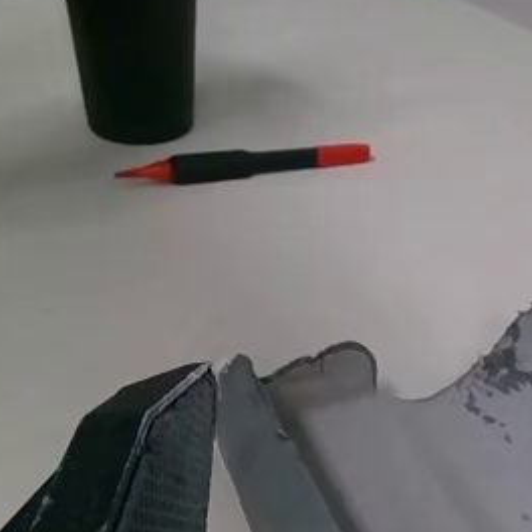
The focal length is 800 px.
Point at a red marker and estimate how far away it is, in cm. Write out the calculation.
Location: (238, 164)
Opposite edges: (115, 175), (368, 154)
Apparent span = √((368 − 115)² + (175 − 154)²) = 254 px
Actual span ≈ 13.5 cm
Distance from the camera = focal length × actual span ÷ apparent span = 800 × 13.5 ÷ 254 = 42.5 cm
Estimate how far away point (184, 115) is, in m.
0.441
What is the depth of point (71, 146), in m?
0.421
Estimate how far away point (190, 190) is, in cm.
39.3
